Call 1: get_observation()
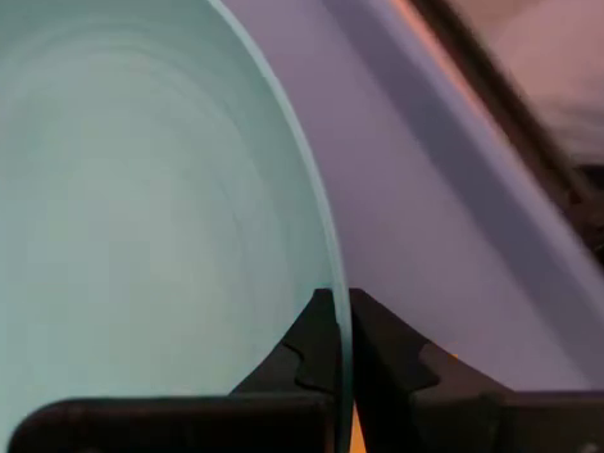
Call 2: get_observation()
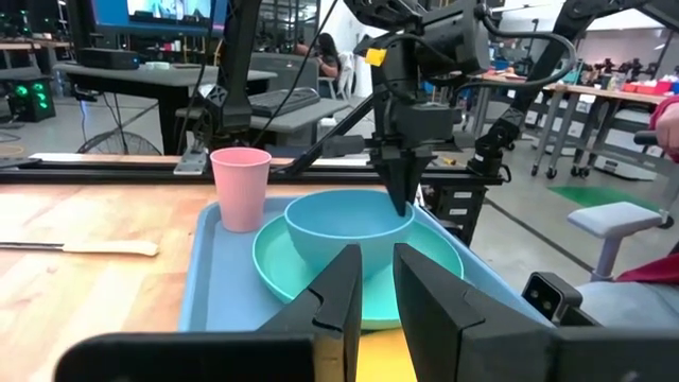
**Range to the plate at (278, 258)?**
~16.8 inches.

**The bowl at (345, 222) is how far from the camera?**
~18.1 inches.

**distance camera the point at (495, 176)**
~32.5 inches.

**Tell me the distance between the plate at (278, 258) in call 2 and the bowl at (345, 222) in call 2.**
~3.9 inches.

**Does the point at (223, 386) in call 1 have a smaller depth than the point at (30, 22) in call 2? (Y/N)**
Y.

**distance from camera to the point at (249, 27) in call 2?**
~21.9 inches.

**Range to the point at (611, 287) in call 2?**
~26.8 inches.

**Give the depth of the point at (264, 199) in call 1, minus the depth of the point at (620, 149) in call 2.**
-138.4 inches.

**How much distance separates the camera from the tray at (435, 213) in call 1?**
~7.3 inches.

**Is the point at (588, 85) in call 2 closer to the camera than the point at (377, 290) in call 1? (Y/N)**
N.

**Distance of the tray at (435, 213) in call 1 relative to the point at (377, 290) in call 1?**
~1.7 inches.

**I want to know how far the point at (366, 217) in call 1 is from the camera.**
~7.5 inches.

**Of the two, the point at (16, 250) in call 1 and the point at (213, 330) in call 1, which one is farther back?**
The point at (16, 250) in call 1.

